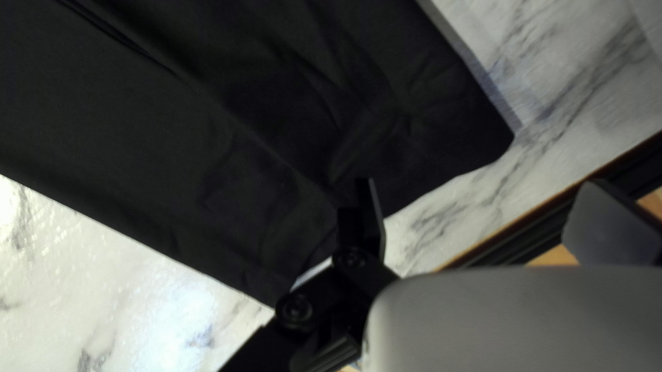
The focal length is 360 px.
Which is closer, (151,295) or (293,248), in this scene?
(293,248)

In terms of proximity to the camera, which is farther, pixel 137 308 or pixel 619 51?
pixel 137 308

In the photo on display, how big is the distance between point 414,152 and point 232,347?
0.852ft

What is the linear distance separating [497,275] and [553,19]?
0.164 metres

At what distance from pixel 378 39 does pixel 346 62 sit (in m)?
0.019

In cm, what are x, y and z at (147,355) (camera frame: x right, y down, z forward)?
(-16.9, 16.4, 35.4)

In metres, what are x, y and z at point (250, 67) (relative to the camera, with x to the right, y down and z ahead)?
(-0.035, -0.062, 0.185)

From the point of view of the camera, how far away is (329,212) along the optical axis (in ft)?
0.784

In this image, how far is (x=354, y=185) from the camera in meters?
0.223

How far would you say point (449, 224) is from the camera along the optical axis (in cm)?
25.9

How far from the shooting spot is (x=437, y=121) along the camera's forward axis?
20.1 cm

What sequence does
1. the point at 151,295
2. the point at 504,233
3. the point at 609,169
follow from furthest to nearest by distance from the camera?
the point at 151,295 > the point at 504,233 > the point at 609,169

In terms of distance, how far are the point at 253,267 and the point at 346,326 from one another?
16.5 centimetres

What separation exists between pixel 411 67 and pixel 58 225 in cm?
25.7

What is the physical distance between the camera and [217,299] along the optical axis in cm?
30.5

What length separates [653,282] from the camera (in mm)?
76

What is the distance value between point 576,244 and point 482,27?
4.40 inches

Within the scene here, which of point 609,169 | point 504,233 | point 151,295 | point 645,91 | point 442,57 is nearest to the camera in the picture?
point 442,57

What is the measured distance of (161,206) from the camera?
0.243 m

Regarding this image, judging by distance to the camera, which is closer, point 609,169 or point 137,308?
point 609,169

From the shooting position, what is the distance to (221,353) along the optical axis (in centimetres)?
35.3

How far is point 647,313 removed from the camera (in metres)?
0.069

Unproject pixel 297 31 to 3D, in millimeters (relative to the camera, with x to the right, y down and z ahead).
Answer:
(-11, -77, 179)
